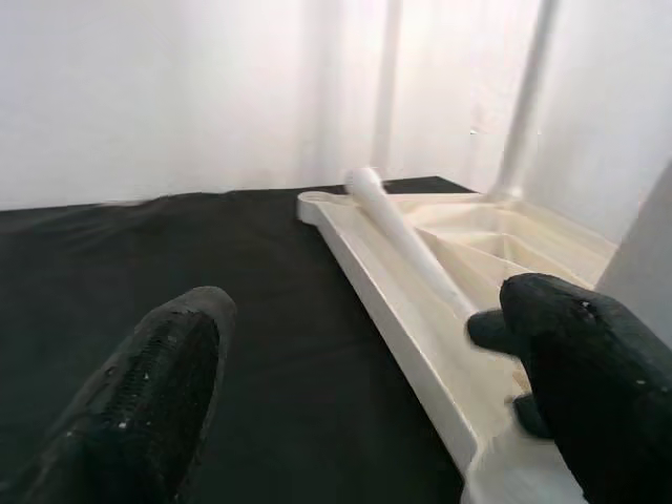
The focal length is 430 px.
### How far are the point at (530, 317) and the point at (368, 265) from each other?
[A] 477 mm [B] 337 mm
B

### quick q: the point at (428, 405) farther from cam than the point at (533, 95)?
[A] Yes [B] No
B

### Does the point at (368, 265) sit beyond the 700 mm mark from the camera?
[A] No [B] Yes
A

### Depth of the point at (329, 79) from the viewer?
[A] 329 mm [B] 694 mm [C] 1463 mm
B

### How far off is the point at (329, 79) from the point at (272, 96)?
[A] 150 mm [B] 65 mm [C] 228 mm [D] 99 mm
D

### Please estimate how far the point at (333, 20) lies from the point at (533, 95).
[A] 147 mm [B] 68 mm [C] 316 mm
C

